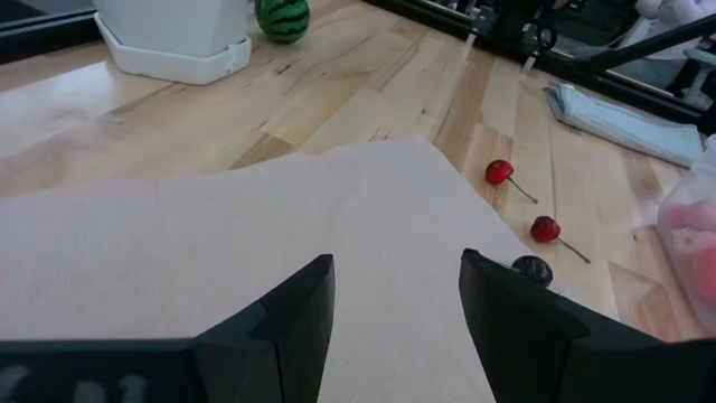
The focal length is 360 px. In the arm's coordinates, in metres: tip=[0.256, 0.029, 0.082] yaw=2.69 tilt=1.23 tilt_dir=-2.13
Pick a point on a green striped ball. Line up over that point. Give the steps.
Green striped ball: at (276, 21)
Where the gripper would land: (328, 392)
Gap right in the image ≈ -0.096 m
Gap up in the image ≈ 0.367 m
Image right, in the arm's axes = (cos(yaw), sin(yaw)) = (cos(2.69), sin(2.69)) = (-0.900, 0.436)
Image up, in the arm's axes = (-sin(yaw), cos(yaw)) = (-0.436, -0.900)
Move = gap right × image right + gap up × image up = -0.096 × (-0.900, 0.436) + 0.367 × (-0.436, -0.900) = (-0.074, -0.372) m
New position = tip + move = (0.256, 0.029) + (-0.074, -0.372) = (0.182, -0.343) m
Distance to move = √((-0.074)² + (-0.372)²) = 0.379 m
Lined up before the move (within 0.02 m)? 0.379 ≥ 0.02, so no
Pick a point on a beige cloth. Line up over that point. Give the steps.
Beige cloth: at (138, 258)
Where the gripper would land: (328, 392)
Gap right in the image ≈ -0.108 m
Gap up in the image ≈ 0.056 m
Image right, in the arm's axes = (cos(yaw), sin(yaw)) = (cos(2.69), sin(2.69)) = (-0.900, 0.436)
Image up, in the arm's axes = (-sin(yaw), cos(yaw)) = (-0.436, -0.900)
Move = gap right × image right + gap up × image up = -0.108 × (-0.900, 0.436) + 0.056 × (-0.436, -0.900) = (0.073, -0.097) m
New position = tip + move = (0.256, 0.029) + (0.073, -0.097) = (0.329, -0.068) m
Distance to move = √(0.073² + (-0.097)²) = 0.121 m
Lined up before the move (within 0.02 m)? 0.121 ≥ 0.02, so no
